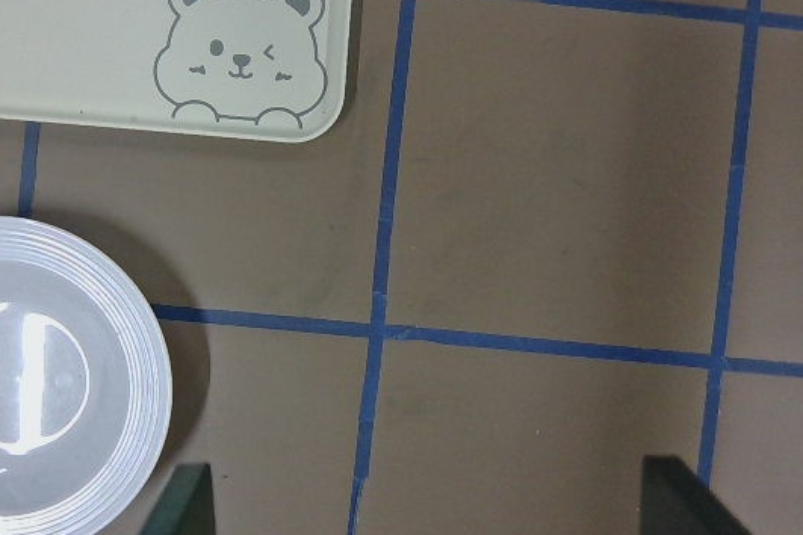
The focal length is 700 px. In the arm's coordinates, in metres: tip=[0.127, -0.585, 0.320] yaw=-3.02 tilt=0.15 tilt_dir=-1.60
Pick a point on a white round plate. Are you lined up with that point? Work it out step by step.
White round plate: pixel (29, 384)
Spot straight below the gripper: (380, 323)
Error right in the image: about -0.240 m
Error up in the image: about -0.036 m
Image right, in the arm's axes = (cos(yaw), sin(yaw)) = (cos(-3.02), sin(-3.02)) = (-0.993, -0.121)
Image up, in the arm's axes = (-sin(yaw), cos(yaw)) = (0.121, -0.993)
Move = error right * image right + error up * image up = -0.240 * (-0.993, -0.121) + (-0.036) * (0.121, -0.993) = (0.234, 0.065) m
Goal = tip + move = (0.127, -0.585) + (0.234, 0.065) = (0.361, -0.520) m
Distance to move = sqrt(0.234^2 + 0.065^2) = 0.243 m
Lined up (within 0.02 m)? 0.243 >= 0.02, so no
